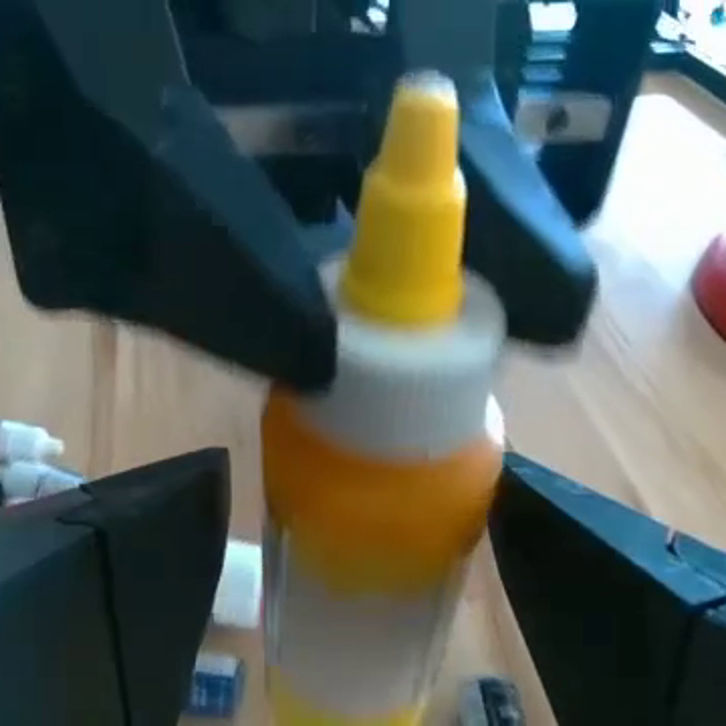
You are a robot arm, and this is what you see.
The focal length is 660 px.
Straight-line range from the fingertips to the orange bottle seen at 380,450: 3.2 cm.
